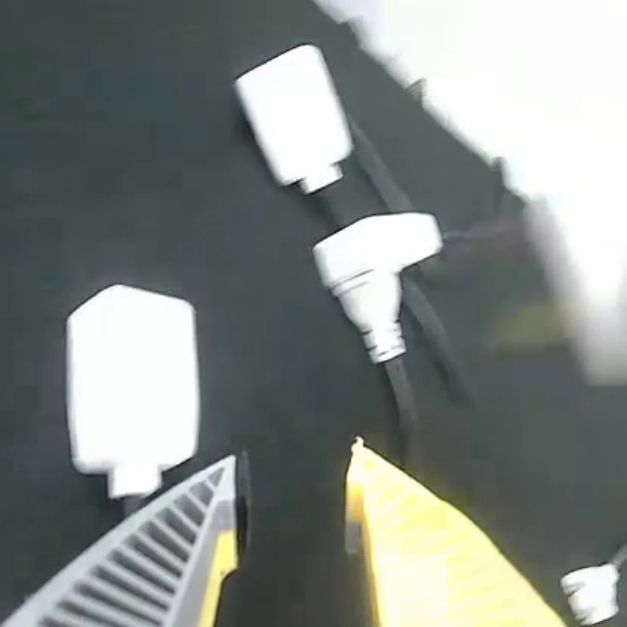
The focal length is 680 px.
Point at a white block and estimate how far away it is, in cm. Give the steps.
Position in the image: (131, 374)
Opposite edges: (133, 288), (133, 495)
Size in the image = 495 - 288 = 207 px
True size ≈ 5.7 cm
Distance = focal length * true size / size in the image = 680 * 5.7 / 207 = 18.7 cm
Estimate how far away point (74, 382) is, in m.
0.19
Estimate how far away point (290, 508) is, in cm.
23.3
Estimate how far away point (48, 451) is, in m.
0.18
